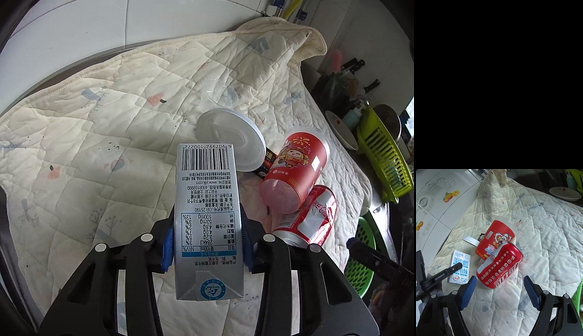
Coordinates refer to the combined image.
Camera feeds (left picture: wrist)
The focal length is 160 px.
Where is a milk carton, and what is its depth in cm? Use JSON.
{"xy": [207, 219], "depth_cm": 9.2}
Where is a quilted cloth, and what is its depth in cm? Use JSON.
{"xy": [103, 129], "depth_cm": 20.6}
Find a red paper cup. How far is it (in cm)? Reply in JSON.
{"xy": [295, 170], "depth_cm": 16.0}
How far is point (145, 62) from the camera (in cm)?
19.8
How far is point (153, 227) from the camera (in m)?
0.086
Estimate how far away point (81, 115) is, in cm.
17.9
